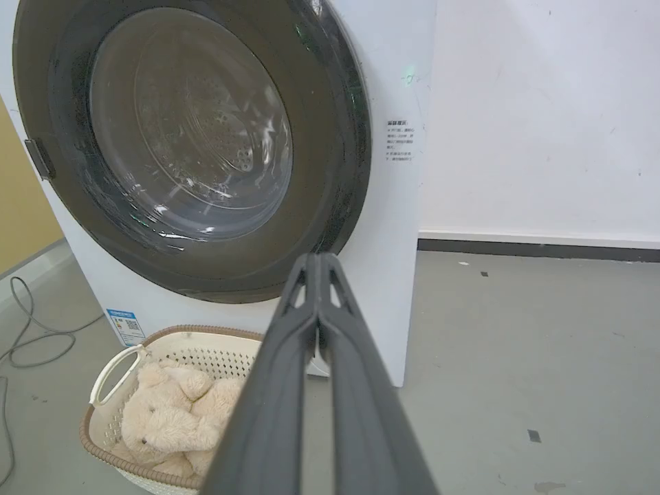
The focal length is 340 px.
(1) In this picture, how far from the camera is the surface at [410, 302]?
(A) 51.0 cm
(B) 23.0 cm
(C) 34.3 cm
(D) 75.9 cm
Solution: A
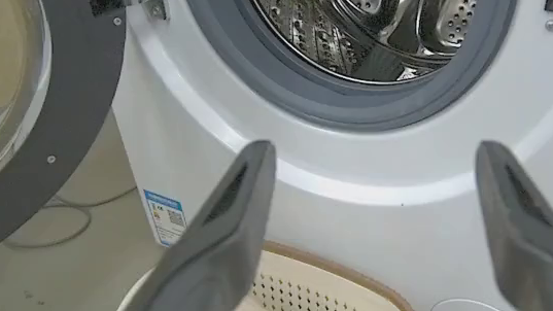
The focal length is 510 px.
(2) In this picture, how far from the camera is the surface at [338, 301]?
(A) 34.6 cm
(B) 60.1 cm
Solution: B
